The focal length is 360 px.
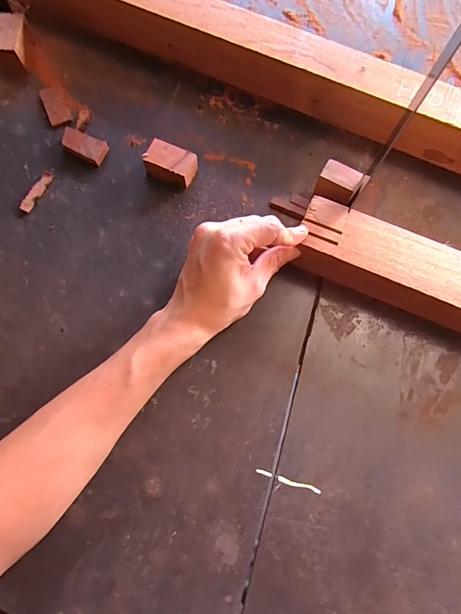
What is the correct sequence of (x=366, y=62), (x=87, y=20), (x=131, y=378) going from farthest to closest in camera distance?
(x=87, y=20), (x=366, y=62), (x=131, y=378)

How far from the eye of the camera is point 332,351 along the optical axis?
0.350 meters

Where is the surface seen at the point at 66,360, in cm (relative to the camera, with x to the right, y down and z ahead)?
(-15.6, 5.0, 34.2)

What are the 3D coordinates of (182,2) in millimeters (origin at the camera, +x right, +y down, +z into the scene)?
(-52, -333, 394)

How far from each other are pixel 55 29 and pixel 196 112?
223mm

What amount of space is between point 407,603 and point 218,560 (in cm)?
15.9

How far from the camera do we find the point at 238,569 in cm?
30.1

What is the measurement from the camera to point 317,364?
347mm

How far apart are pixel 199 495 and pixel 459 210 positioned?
394 millimetres

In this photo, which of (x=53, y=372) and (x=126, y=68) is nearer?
(x=53, y=372)

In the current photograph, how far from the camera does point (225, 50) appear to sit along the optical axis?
39.1 centimetres

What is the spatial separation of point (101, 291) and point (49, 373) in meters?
0.091

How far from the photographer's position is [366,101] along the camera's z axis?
1.223ft

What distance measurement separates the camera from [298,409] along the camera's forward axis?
13.24 inches

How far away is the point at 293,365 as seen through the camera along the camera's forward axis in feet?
1.135

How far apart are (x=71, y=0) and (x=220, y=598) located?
633 mm

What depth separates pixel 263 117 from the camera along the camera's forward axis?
419mm

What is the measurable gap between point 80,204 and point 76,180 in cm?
3.0

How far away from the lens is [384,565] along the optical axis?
0.301 meters

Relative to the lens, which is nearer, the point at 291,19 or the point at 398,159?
the point at 398,159

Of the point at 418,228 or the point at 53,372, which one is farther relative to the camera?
the point at 418,228

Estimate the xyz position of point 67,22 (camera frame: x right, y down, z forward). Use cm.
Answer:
(-20.1, -35.1, 44.4)

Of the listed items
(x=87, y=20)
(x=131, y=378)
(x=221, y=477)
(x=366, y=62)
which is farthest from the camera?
(x=87, y=20)
